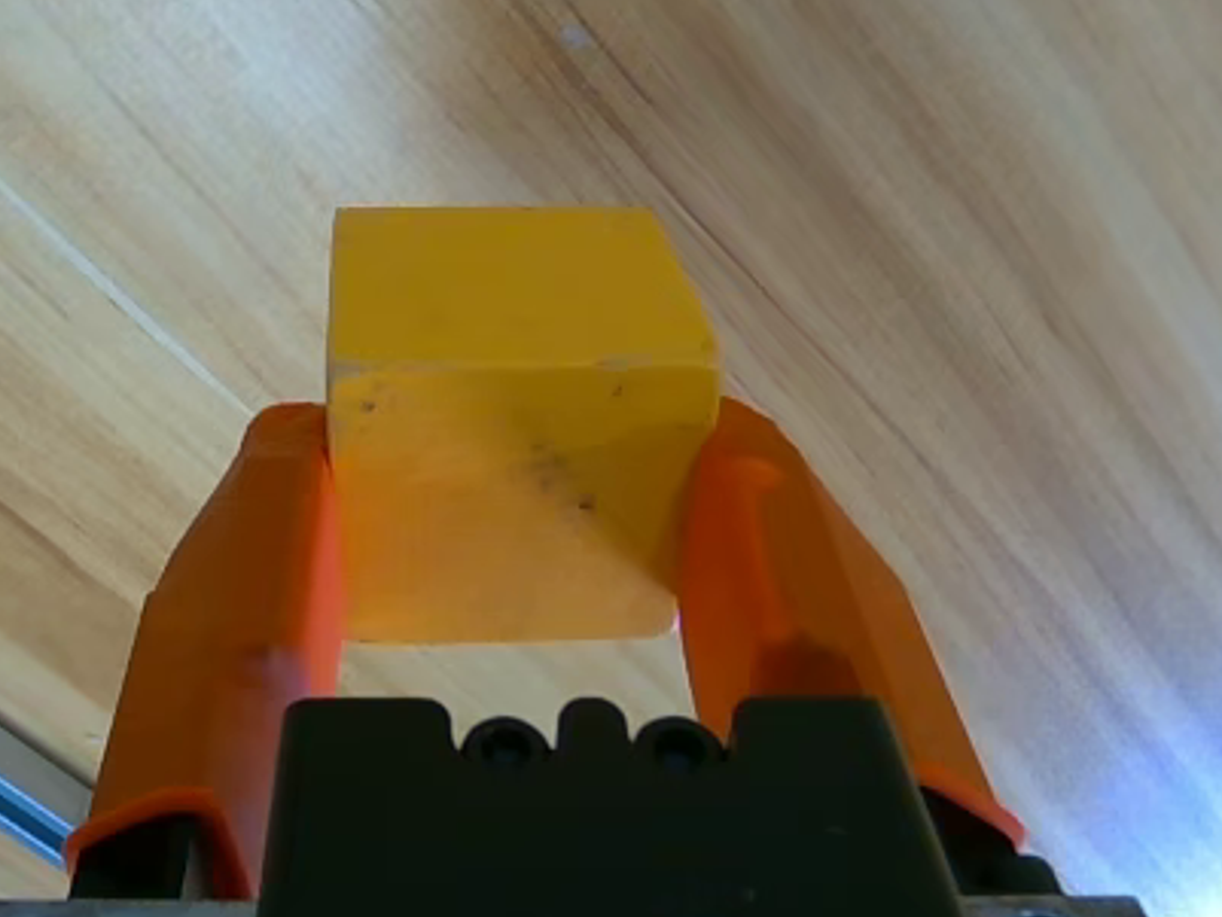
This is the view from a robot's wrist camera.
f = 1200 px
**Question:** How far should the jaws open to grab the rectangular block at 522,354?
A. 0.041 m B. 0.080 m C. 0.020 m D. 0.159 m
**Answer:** A

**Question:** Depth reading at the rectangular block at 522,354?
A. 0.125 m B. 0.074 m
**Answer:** A

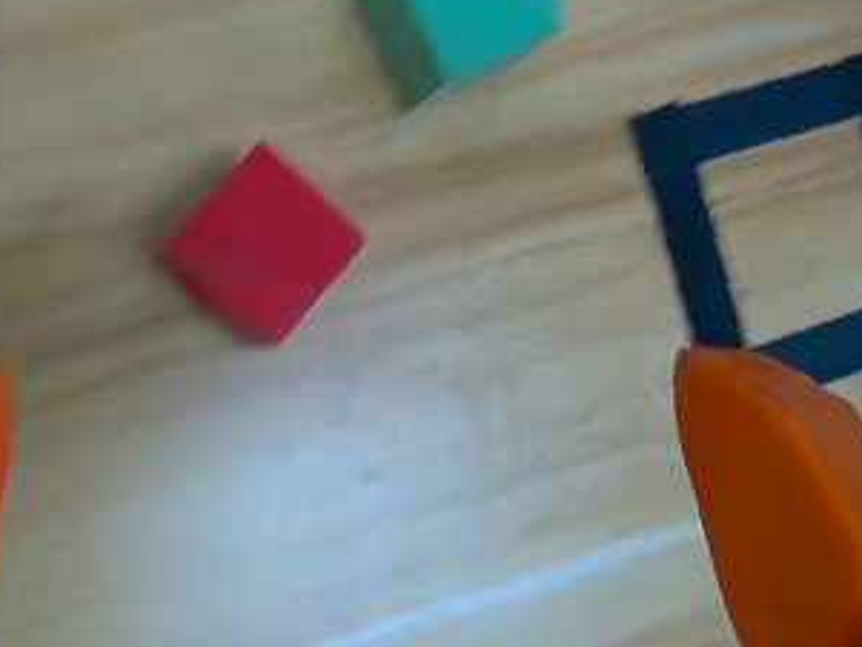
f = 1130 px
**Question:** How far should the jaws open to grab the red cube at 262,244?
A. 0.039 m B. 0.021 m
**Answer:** A

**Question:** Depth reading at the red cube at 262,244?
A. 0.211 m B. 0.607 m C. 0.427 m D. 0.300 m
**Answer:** D

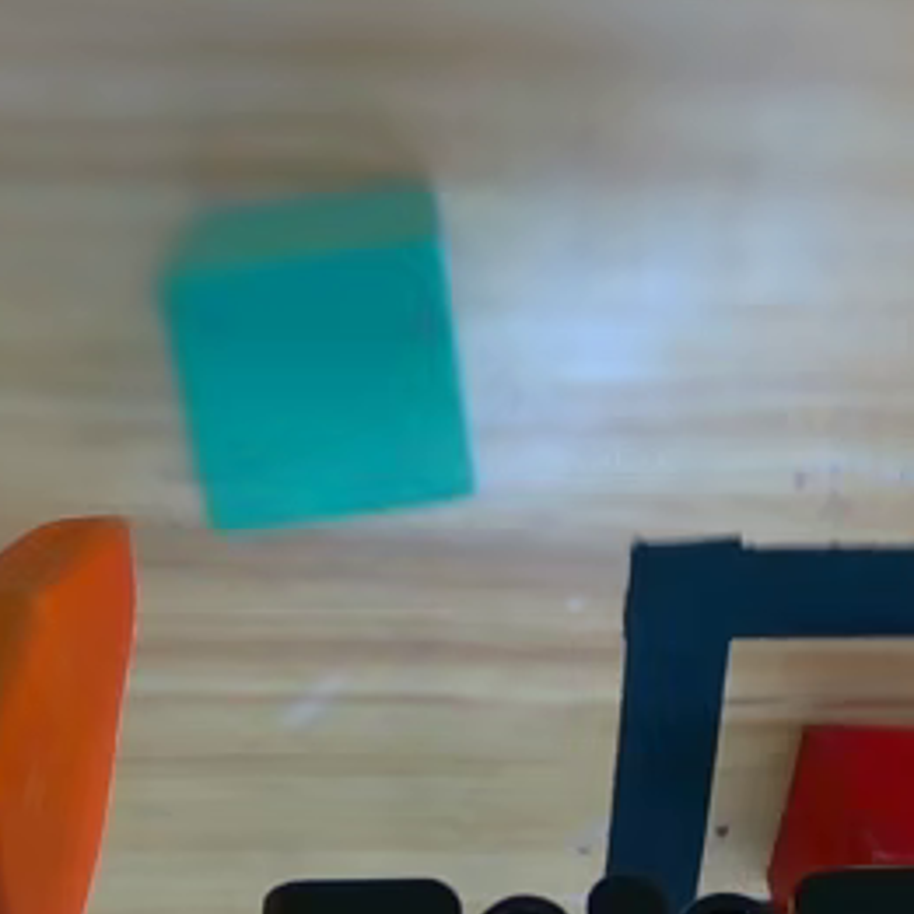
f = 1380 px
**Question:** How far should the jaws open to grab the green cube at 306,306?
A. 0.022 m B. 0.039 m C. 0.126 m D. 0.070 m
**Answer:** B

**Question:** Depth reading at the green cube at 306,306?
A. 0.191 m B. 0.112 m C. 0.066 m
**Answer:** A

